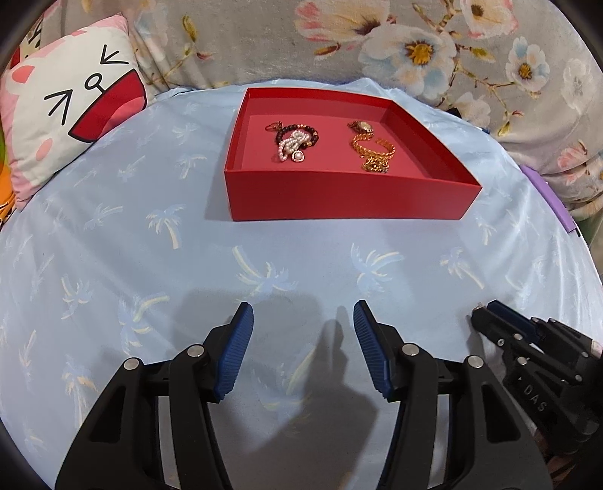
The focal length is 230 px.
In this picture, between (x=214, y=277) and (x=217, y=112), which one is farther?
(x=217, y=112)

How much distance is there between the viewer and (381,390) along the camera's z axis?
0.067m

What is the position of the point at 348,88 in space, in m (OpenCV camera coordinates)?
(0.097, -0.324, 0.394)

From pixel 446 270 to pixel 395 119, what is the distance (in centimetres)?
27.4

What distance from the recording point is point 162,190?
0.651 ft

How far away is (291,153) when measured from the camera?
240 mm

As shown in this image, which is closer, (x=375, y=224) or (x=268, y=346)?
(x=268, y=346)

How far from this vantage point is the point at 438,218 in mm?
209

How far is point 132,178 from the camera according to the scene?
210 mm

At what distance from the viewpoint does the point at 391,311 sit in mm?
145

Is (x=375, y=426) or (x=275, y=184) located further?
(x=275, y=184)

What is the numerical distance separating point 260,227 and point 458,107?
1.936 feet

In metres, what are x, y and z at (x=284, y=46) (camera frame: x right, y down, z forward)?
(-0.035, -0.398, 0.340)

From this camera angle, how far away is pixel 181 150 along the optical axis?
0.246m

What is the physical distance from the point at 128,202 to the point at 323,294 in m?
0.208

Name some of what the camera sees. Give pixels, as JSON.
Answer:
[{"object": "cat-face cushion", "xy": [72, 113]}, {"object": "grey floral blanket", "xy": [377, 42]}]

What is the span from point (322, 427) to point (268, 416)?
0.096 ft

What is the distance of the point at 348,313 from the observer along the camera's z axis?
14.2 cm
